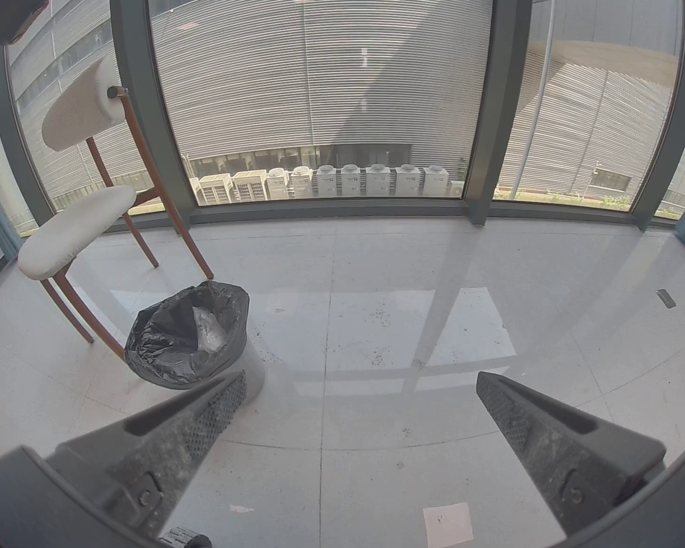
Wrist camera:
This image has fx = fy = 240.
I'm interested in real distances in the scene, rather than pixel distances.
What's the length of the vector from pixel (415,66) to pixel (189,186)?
121.1 centimetres
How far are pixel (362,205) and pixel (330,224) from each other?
17.8 centimetres
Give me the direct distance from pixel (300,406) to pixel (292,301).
34.3 centimetres
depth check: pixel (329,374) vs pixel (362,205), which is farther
pixel (362,205)
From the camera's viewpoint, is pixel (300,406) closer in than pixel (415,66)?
yes
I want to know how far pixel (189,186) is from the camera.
112.5 centimetres
